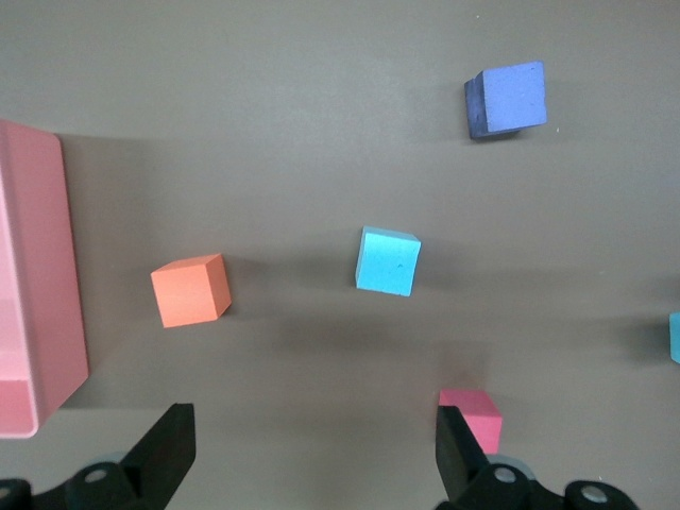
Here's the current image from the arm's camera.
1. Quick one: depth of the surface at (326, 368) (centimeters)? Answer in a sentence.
Its depth is about 51.7 cm.
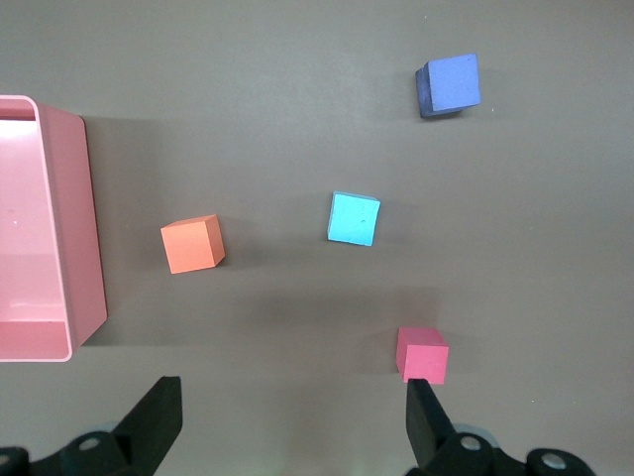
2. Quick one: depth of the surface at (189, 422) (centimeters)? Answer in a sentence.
Its depth is about 62.2 cm.
